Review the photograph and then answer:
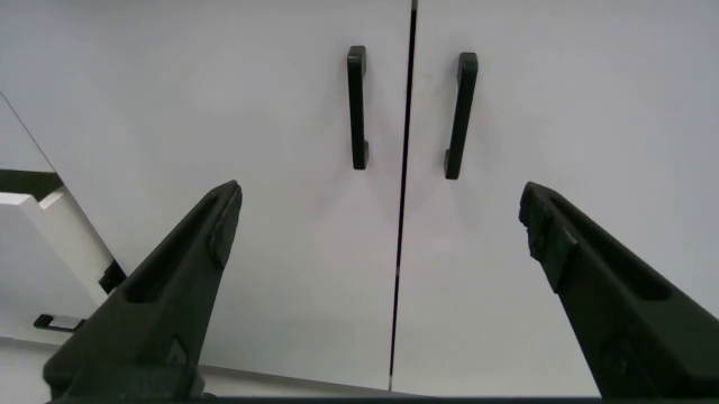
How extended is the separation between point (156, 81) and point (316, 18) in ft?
0.514

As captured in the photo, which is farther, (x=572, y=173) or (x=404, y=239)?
(x=404, y=239)

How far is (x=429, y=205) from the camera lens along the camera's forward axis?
1.198ft

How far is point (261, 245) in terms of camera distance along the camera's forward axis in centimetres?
43.6

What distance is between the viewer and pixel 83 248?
47.3cm

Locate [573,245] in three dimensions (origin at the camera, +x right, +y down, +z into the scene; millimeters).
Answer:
(55, 11, 93)

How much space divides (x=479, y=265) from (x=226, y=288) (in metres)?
0.332

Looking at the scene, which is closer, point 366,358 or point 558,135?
point 558,135

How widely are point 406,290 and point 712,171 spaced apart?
1.023 ft

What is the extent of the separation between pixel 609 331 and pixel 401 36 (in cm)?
24.2

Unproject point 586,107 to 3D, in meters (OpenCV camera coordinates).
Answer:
(0.181, -0.075, 0.285)

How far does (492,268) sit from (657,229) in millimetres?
159

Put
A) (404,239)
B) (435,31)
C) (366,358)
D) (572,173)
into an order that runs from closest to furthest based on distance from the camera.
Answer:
(435,31), (572,173), (404,239), (366,358)

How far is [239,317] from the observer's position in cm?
54.1

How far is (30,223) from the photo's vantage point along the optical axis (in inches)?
16.38

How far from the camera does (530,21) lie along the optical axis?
0.252 m

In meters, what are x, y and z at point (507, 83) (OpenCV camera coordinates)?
(0.116, -0.092, 0.281)

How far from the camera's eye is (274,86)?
0.307 meters

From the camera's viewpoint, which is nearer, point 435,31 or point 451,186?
point 435,31

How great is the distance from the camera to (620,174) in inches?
12.51

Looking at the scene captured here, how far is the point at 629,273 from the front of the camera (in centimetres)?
8.4

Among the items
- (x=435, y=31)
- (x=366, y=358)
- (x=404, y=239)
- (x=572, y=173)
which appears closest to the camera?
(x=435, y=31)

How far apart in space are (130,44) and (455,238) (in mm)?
348
